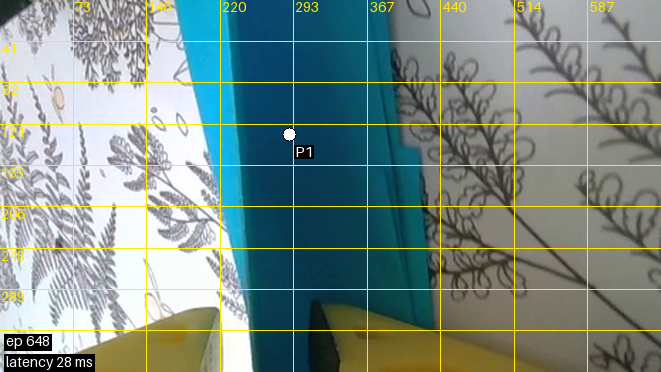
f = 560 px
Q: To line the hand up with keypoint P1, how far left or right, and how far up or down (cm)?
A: Right 0 centimetres, then up 3 centimetres
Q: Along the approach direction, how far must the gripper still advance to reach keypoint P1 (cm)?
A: 1 centimetre
